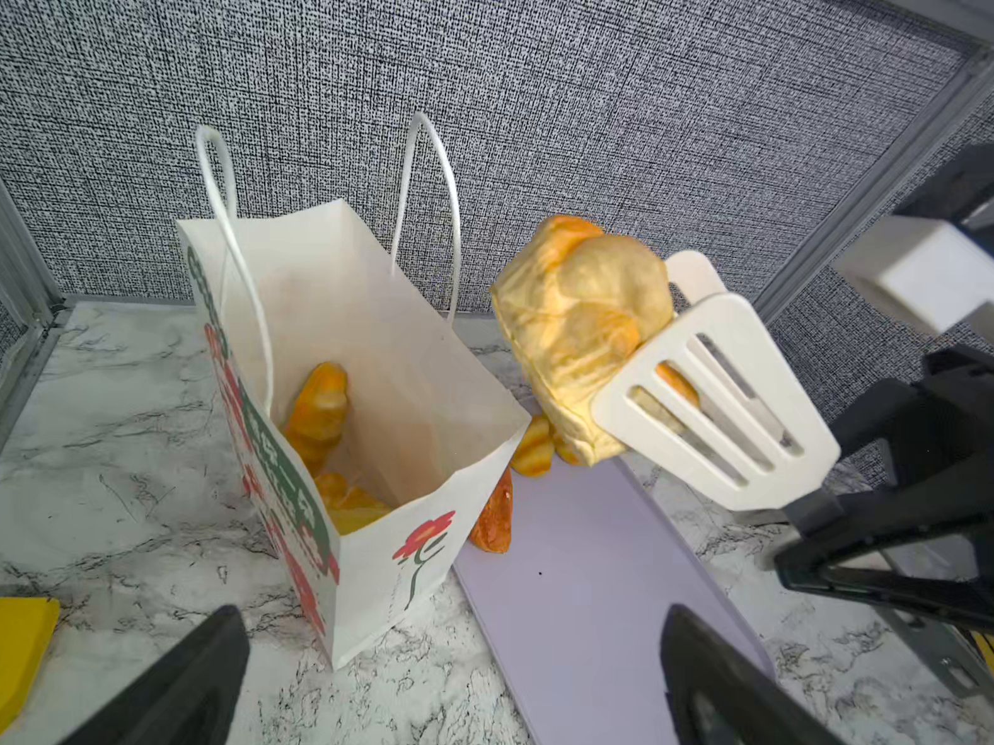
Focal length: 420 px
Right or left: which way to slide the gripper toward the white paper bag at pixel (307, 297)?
left
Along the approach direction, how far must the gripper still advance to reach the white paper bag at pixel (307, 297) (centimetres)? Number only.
27.6
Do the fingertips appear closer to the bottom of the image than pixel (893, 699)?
no
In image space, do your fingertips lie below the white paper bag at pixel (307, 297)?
yes
